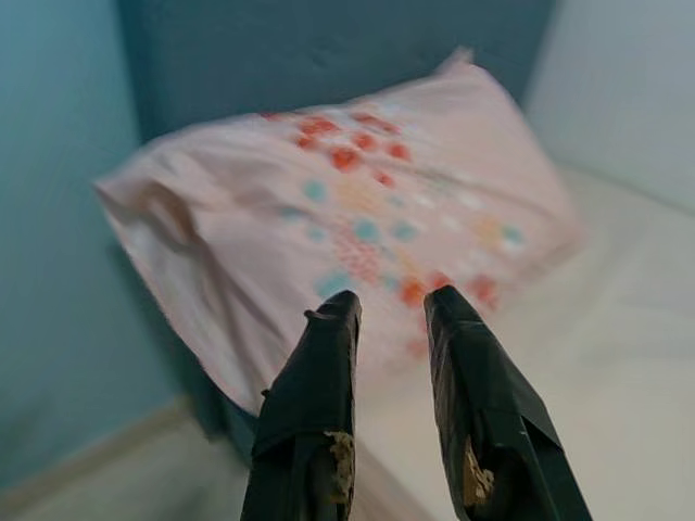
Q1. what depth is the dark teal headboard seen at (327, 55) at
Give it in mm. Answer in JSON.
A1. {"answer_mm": 595}

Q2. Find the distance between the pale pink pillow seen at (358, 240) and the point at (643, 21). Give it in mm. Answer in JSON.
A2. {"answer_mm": 810}

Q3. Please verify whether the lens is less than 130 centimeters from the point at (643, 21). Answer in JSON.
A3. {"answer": true}

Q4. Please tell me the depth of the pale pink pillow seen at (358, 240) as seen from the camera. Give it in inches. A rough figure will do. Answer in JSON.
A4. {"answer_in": 18}

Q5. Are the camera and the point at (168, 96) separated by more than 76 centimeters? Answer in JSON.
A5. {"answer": false}

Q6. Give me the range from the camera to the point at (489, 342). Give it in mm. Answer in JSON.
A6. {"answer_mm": 78}

